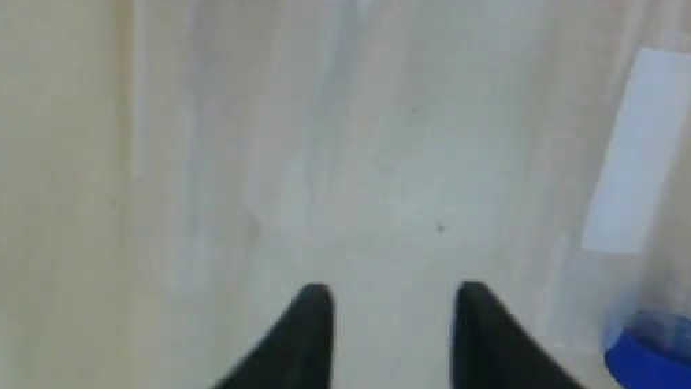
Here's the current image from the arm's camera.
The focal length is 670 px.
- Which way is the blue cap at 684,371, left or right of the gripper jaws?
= right
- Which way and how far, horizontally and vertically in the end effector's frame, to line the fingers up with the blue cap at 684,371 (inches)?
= right 2.6, then down 1.2
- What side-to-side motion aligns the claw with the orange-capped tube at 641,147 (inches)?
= right 2.2
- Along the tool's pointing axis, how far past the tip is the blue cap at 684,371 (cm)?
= 2.6
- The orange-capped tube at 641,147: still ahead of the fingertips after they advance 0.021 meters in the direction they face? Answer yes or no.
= yes
